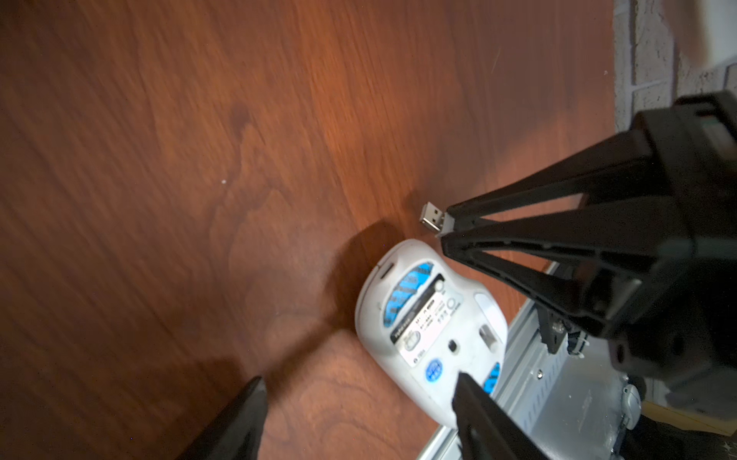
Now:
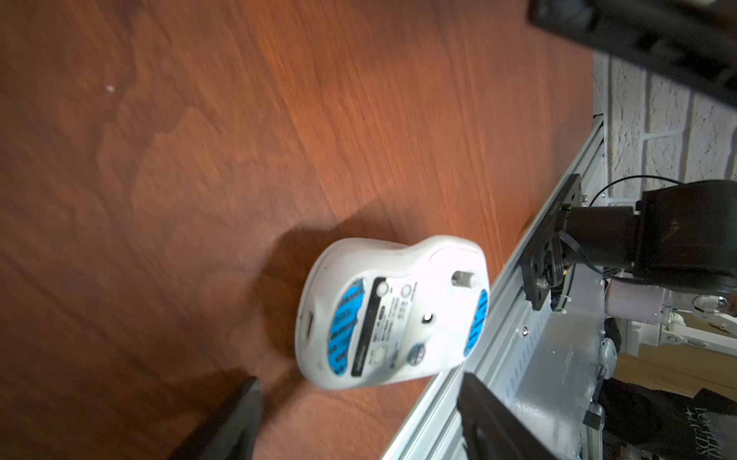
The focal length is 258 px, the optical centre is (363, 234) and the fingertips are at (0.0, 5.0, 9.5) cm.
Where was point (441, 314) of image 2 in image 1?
[464, 351]
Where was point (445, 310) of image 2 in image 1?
[468, 349]
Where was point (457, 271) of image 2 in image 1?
[485, 325]
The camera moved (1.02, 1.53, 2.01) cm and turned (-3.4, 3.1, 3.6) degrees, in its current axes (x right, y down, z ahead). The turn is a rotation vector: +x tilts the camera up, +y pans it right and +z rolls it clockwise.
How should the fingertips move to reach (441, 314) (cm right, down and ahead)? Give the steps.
Same point in image 1: (464, 351)
Lens distortion: small, but non-square pixels can throw off triangulation
Depth by eye ≈ 11.0 cm
Right of the camera ≈ 3.3 cm
Down from the camera ≈ 3.2 cm
From the fingertips = (right, down, depth) - fingertips = (3.3, 3.2, 11.0) - (0.0, 5.0, 9.5) = (3.3, -1.8, 1.5) cm
Between the fingers? no
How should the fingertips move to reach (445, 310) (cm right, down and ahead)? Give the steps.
Same point in image 1: (468, 349)
Lens distortion: small, but non-square pixels can throw off triangulation
Depth by eye ≈ 11.1 cm
Right of the camera ≈ 3.5 cm
Down from the camera ≈ 3.0 cm
From the fingertips = (right, down, depth) - fingertips = (3.5, 3.0, 11.1) - (0.0, 5.0, 9.5) = (3.5, -2.0, 1.6) cm
Between the fingers? no
